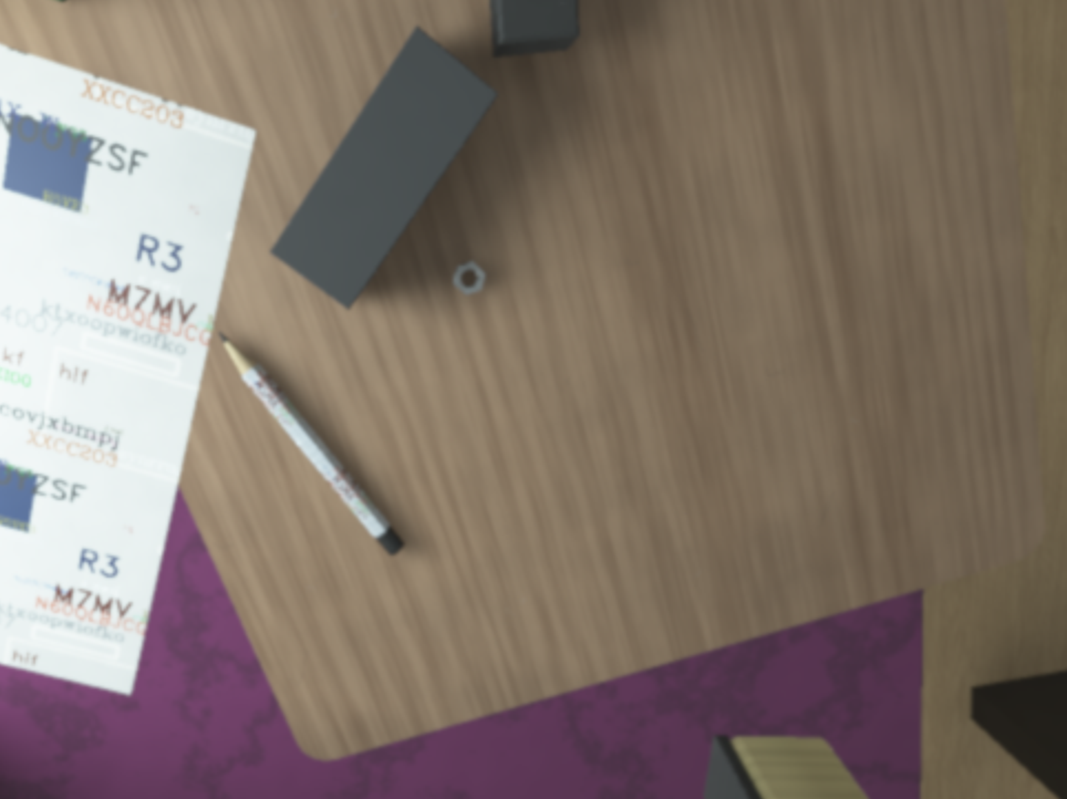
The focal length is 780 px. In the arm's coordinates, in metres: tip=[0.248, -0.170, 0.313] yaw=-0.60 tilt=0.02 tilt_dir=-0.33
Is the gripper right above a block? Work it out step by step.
Block: at (384, 169)
Spot straight below the gripper: (399, 361)
Gap right in the picture: about -0.006 m
Gap up in the picture: about 0.085 m
Picture right, in the arm's axes = (cos(yaw), sin(yaw)) = (cos(-0.60), sin(-0.60)) = (0.825, -0.565)
Picture up, in the arm's axes = (-sin(yaw), cos(yaw)) = (0.565, 0.825)
Move = gap right * picture right + gap up * picture up = -0.006 * (0.825, -0.565) + 0.085 * (0.565, 0.825) = (0.043, 0.074) m
New position = tip + move = (0.248, -0.170) + (0.043, 0.074) = (0.291, -0.096) m
Length of the move = sqrt(0.043^2 + 0.074^2) = 0.086 m
Lined up (within 0.02 m)? 0.086 >= 0.02, so no
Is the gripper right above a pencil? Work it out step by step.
Pencil: at (315, 450)
Spot straight below the gripper: (399, 361)
Gap right in the picture: about -0.040 m
Gap up in the picture: about -0.042 m
Picture right, in the arm's axes = (cos(yaw), sin(yaw)) = (cos(-0.60), sin(-0.60)) = (0.825, -0.565)
Picture up, in the arm's axes = (-sin(yaw), cos(yaw)) = (0.565, 0.825)
Move = gap right * picture right + gap up * picture up = -0.040 * (0.825, -0.565) + (-0.042) * (0.565, 0.825) = (-0.057, -0.012) m
New position = tip + move = (0.248, -0.170) + (-0.057, -0.012) = (0.191, -0.182) m
Length of the move = sqrt((-0.057)^2 + (-0.012)^2) = 0.058 m
Lined up (within 0.02 m)? 0.058 >= 0.02, so no
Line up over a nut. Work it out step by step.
Nut: at (468, 266)
Spot straight below the gripper: (399, 361)
Gap right in the picture: about 0.031 m
Gap up in the picture: about 0.045 m
Picture right, in the arm's axes = (cos(yaw), sin(yaw)) = (cos(-0.60), sin(-0.60)) = (0.825, -0.565)
Picture up, in the arm's axes = (-sin(yaw), cos(yaw)) = (0.565, 0.825)
Move = gap right * picture right + gap up * picture up = 0.031 * (0.825, -0.565) + 0.045 * (0.565, 0.825) = (0.051, 0.020) m
New position = tip + move = (0.248, -0.170) + (0.051, 0.020) = (0.299, -0.150) m
Length of the move = sqrt(0.051^2 + 0.020^2) = 0.055 m
Lined up already (within 0.02 m)? 0.055 >= 0.02, so no
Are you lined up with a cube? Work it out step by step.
Cube: at (534, 1)
Spot straight below the gripper: (399, 361)
Gap right in the picture: about 0.051 m
Gap up in the picture: about 0.147 m
Picture right, in the arm's axes = (cos(yaw), sin(yaw)) = (cos(-0.60), sin(-0.60)) = (0.825, -0.565)
Picture up, in the arm's axes = (-sin(yaw), cos(yaw)) = (0.565, 0.825)
Move = gap right * picture right + gap up * picture up = 0.051 * (0.825, -0.565) + 0.147 * (0.565, 0.825) = (0.125, 0.092) m
New position = tip + move = (0.248, -0.170) + (0.125, 0.092) = (0.373, -0.078) m
Length of the move = sqrt(0.125^2 + 0.092^2) = 0.155 m
Lined up (within 0.02 m)? 0.155 >= 0.02, so no
